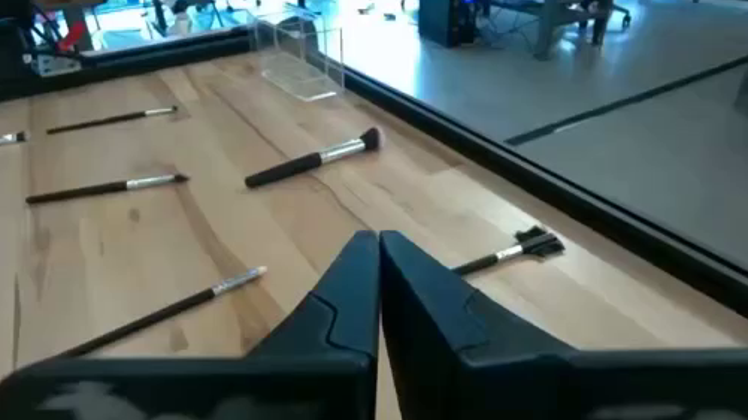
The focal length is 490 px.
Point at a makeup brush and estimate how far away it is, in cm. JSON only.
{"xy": [369, 141], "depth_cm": 44.9}
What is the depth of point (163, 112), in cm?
56.0
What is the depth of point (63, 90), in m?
0.644
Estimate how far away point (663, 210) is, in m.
1.696
